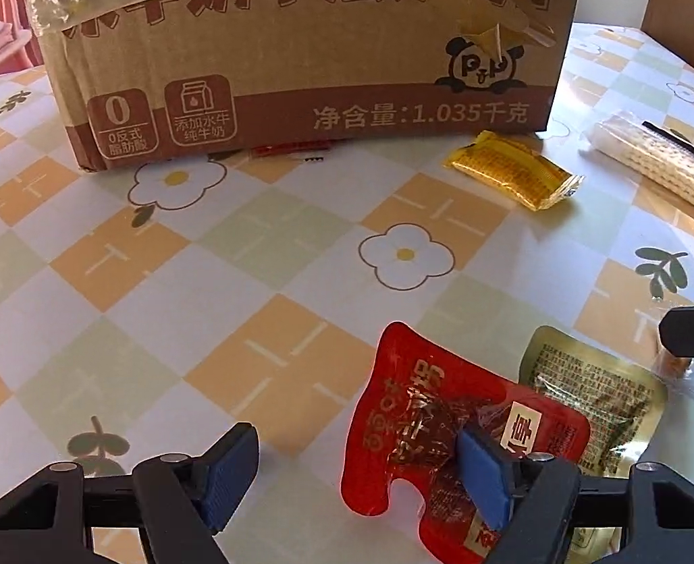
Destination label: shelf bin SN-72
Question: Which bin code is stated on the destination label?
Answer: The destination label states bin code SN-72.

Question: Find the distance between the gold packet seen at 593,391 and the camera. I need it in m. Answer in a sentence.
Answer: I'd say 0.159 m.

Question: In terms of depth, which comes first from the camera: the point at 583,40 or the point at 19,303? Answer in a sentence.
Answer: It looks like the point at 19,303 is nearer.

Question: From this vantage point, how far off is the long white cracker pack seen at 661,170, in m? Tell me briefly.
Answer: Approximately 0.263 m.

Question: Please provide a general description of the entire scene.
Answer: A printed cardboard box stands at the back of a table, with several packaged items lying in front of it and to the right. The dark jaws of a gripper extend into the lower part of the view, near a shiny red packet.

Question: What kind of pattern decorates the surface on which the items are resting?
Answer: Checkered diamonds with flowers and leaves.

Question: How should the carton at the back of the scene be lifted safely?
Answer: Support it from underneath on both sides.

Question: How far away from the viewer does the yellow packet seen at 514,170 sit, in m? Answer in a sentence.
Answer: It's about 0.250 m away.

